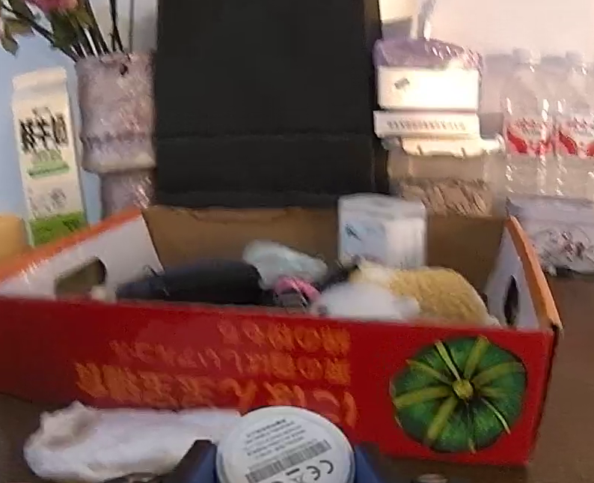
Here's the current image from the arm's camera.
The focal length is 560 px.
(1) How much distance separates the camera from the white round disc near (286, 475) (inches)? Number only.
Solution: 4.9
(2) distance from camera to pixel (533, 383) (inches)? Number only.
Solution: 8.6
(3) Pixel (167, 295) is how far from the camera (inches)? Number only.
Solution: 12.6
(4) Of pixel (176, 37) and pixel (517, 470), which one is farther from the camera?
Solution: pixel (176, 37)
